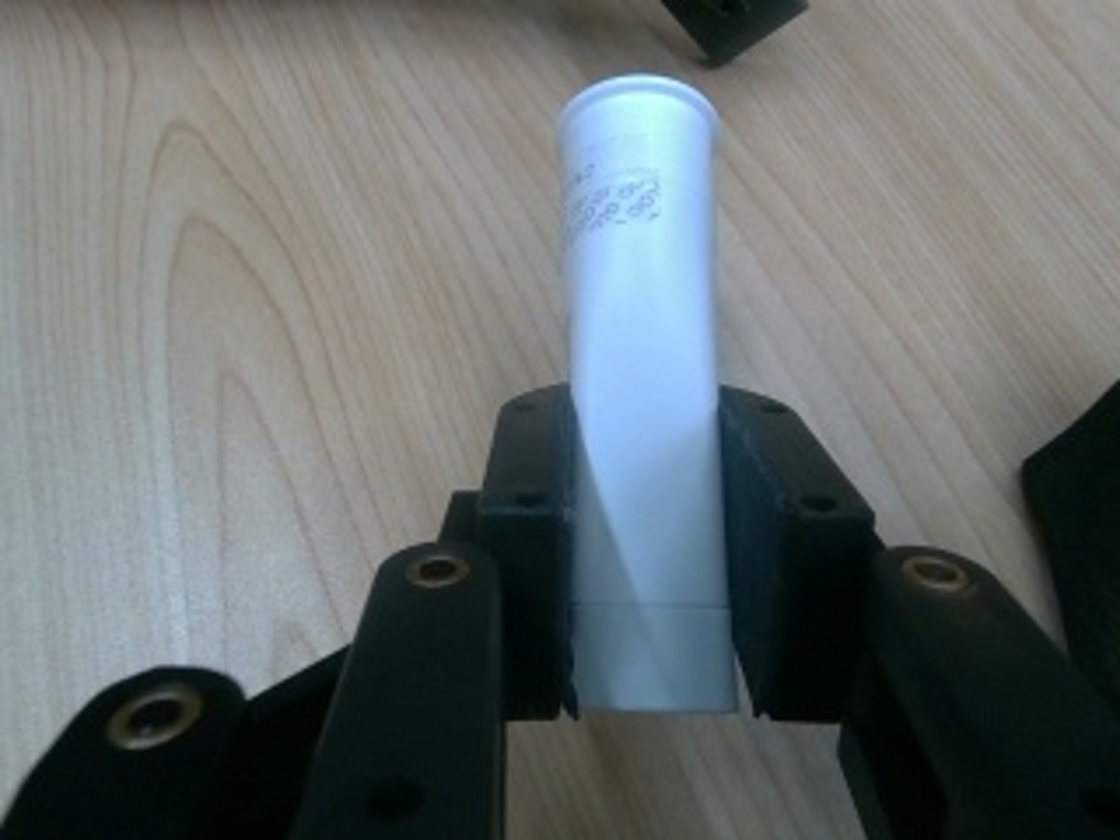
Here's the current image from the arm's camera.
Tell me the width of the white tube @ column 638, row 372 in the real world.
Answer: about 2.0 centimeters
